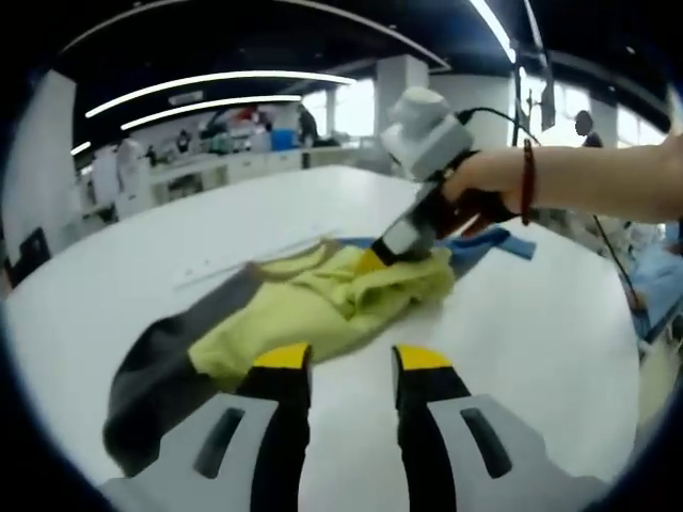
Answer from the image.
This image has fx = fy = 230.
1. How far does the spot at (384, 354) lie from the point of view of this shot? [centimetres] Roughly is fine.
I'd say 17 centimetres.
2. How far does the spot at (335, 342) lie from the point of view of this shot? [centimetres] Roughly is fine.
I'd say 17 centimetres.
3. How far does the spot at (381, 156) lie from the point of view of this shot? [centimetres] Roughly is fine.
I'd say 261 centimetres.
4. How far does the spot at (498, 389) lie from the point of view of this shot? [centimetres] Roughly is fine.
I'd say 13 centimetres.
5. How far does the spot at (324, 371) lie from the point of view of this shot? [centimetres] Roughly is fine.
I'd say 16 centimetres.
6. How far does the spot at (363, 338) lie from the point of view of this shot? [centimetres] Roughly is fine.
I'd say 19 centimetres.
